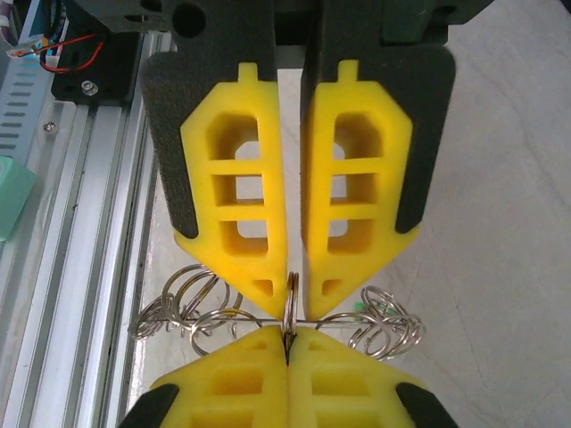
farther of point (479, 206) and point (248, 109) ... point (479, 206)
dist point (474, 233) to point (158, 335) (centimetres) ... 27.6
camera depth of point (474, 233) (centimetres) ... 30.7
point (158, 335) depth (centimetres) ... 26.1
3D dist point (190, 243) to point (248, 109) (centimetres) ... 3.4
nearer item, point (190, 243) vs point (546, 217) ... point (190, 243)
